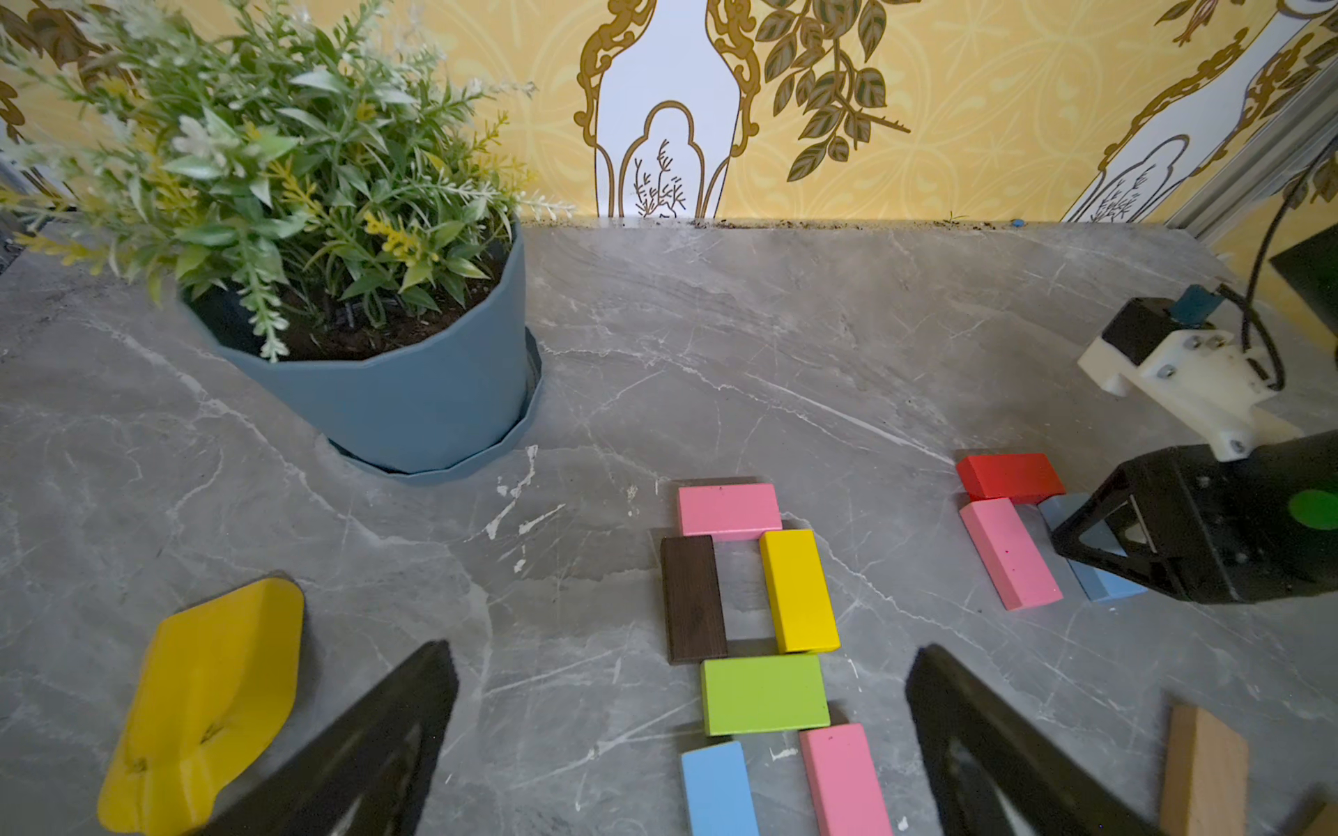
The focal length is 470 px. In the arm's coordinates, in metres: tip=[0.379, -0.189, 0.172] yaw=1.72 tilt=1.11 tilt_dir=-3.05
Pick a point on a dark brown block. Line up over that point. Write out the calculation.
Dark brown block: pixel (693, 601)
Going straight down, the gripper lands at: (632, 729)
Offset right in the picture ≈ 0.028 m
Offset up in the picture ≈ 0.053 m
Picture right, in the arm's axes = (cos(yaw), sin(yaw)) = (cos(1.72), sin(1.72)) = (-0.149, 0.989)
Picture up, in the arm's axes = (-sin(yaw), cos(yaw)) = (-0.989, -0.149)
Move = offset right · picture right + offset up · picture up = 0.028 · (-0.149, 0.989) + 0.053 · (-0.989, -0.149) = (-0.057, 0.020) m
Target = tip + move = (0.379, -0.189) + (-0.057, 0.020) = (0.322, -0.169) m
Length of the move = √((-0.057)² + 0.020²) = 0.060 m
Already lined up (within 0.02 m)? 0.060 ≥ 0.02, so no
